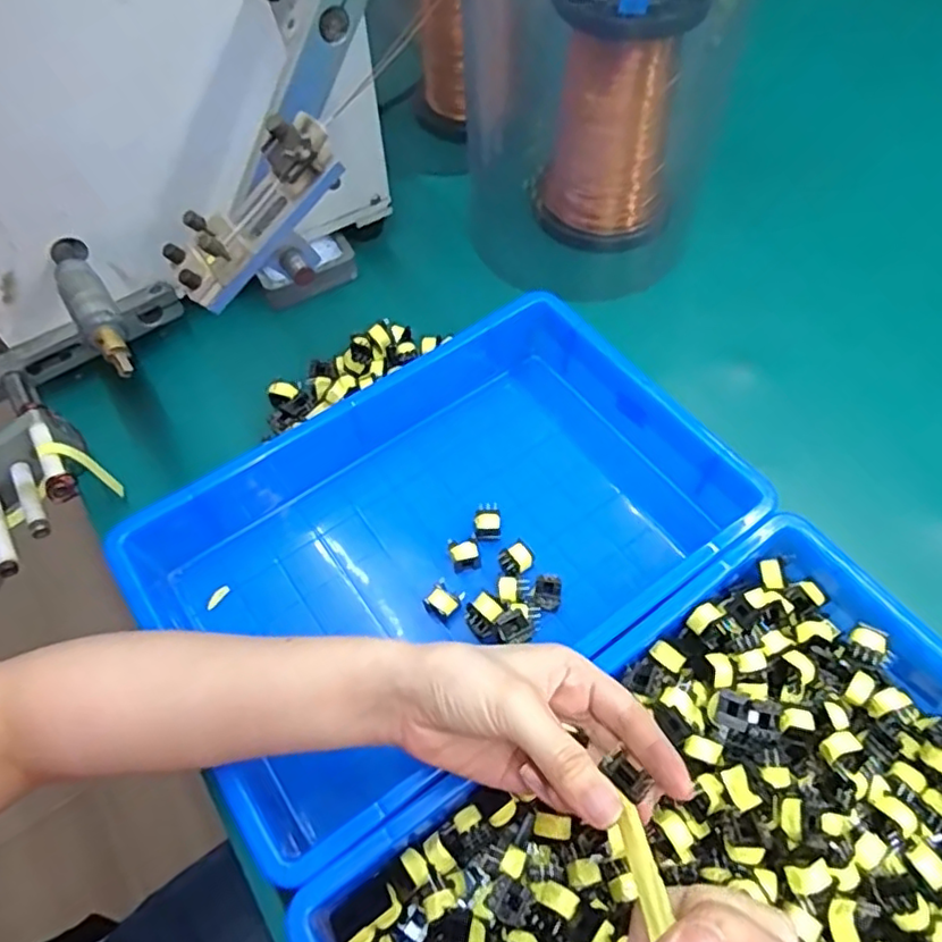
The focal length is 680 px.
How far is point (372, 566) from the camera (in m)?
0.435
